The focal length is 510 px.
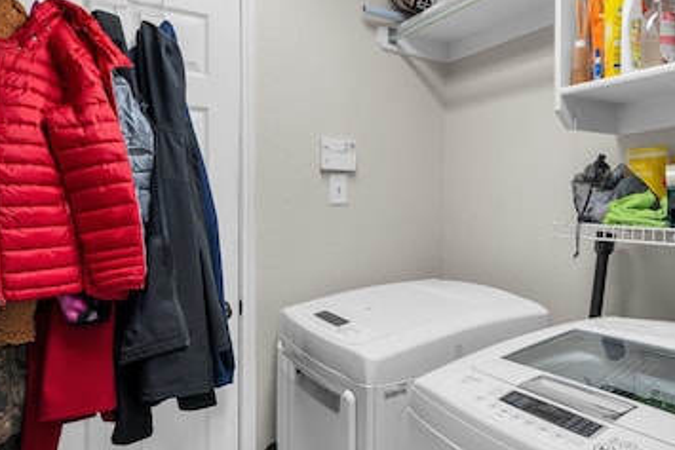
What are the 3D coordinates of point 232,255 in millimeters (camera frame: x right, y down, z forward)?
(-354, 101, 1896)

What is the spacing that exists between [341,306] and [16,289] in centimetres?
85

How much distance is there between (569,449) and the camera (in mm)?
713

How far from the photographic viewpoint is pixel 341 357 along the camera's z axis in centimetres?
135

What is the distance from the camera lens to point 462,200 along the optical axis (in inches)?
86.0

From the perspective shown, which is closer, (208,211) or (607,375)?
(607,375)

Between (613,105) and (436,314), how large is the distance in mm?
814

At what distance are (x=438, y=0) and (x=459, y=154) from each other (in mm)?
656

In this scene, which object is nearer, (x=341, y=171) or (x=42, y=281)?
(x=42, y=281)

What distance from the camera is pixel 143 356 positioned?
134 cm

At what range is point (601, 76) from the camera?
1.20 meters

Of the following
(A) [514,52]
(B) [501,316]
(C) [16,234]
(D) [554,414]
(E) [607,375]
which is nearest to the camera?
(D) [554,414]

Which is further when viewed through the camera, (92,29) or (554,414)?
(92,29)

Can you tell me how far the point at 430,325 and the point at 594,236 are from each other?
1.66 feet

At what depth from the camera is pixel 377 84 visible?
2.13m

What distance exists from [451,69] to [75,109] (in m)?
1.55

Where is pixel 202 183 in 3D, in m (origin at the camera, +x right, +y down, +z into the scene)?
(-0.38, -0.13, 1.56)

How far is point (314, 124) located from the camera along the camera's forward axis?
2015 millimetres

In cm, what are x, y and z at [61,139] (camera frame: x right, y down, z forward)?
(-63, -21, 128)

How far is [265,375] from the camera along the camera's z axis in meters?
1.98

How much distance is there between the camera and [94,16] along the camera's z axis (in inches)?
60.3

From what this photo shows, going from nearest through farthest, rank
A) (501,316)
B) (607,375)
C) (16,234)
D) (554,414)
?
(554,414), (607,375), (16,234), (501,316)

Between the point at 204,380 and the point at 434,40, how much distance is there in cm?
163
